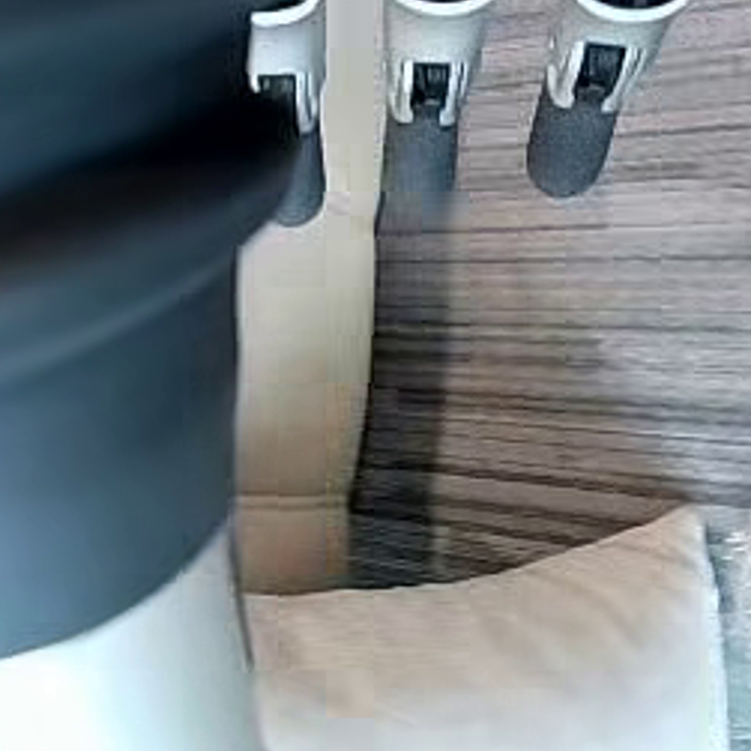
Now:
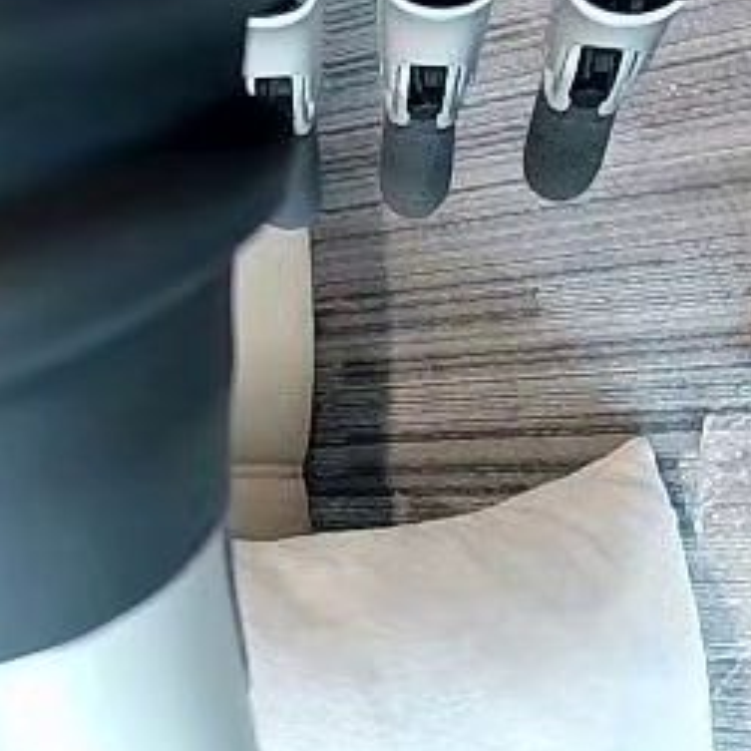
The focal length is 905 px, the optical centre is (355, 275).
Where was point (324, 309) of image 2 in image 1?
[383, 331]
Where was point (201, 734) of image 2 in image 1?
on the gripper
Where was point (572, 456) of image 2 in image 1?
[620, 514]
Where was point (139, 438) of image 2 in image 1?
on the gripper
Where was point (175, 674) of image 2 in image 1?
on the gripper
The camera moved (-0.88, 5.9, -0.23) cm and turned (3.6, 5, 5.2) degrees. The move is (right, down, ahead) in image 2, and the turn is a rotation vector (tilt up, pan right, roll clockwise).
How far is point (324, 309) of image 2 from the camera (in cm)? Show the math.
In image 1: (383, 331)
Lens distortion: small
Corrected for the turn = (383, 331) rotated by (-3.6, -5, -5.2) degrees = (312, 389)
Shift in y = 389 − 309 = 80 px
Pixels from centre = 389 − 275 = 114 px
Depth = (focal length × move down − pixels from centre × move ahead) ÷ shift = (905 × 5.9 − 114 × (-0.23)) ÷ 80 = (5339.5 − (-26.22)) ÷ 80 = 5365.72 ÷ 80 = 67.1 cm
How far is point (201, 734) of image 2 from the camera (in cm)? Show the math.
In image 1: it moves with the camera, so can't triangulate
Estimated depth ≈ 7.1 cm
